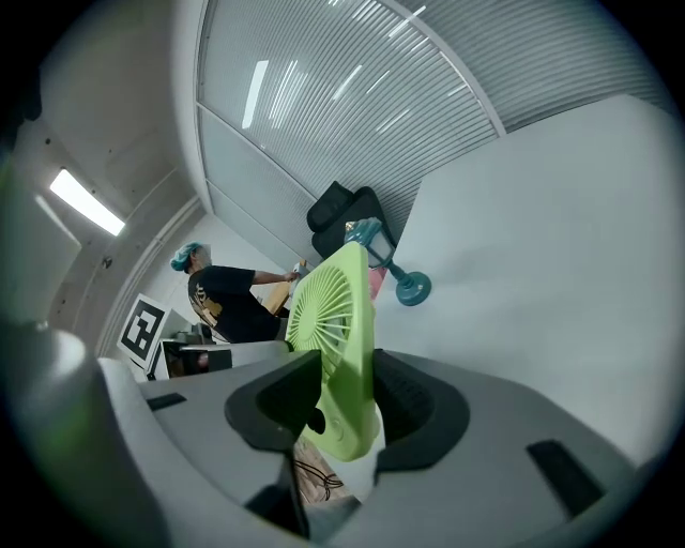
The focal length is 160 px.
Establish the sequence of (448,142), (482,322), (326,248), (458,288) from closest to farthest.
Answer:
(482,322) < (458,288) < (448,142) < (326,248)

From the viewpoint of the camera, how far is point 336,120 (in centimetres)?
61.2

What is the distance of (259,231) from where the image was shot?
208.3 centimetres

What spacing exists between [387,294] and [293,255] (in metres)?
2.035

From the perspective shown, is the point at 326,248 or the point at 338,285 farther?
the point at 326,248

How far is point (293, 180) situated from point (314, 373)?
1.246 m

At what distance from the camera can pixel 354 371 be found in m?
0.098

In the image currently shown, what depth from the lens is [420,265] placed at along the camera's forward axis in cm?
34.4

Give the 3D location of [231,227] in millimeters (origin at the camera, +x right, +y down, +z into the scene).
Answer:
(-2039, -791, 2502)

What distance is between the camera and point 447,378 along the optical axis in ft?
0.196

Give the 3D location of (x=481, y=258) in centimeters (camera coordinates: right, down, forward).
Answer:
(23.6, -2.3, 23.3)

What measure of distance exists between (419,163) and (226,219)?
295.7 cm

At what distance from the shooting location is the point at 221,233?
8.183 ft

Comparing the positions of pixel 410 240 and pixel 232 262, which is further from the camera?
pixel 232 262

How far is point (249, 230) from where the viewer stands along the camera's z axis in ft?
7.329

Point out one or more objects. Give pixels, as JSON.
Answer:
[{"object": "strip light", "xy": [85, 202]}]

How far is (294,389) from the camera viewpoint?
7.6 centimetres

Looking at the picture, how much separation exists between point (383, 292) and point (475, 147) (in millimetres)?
700
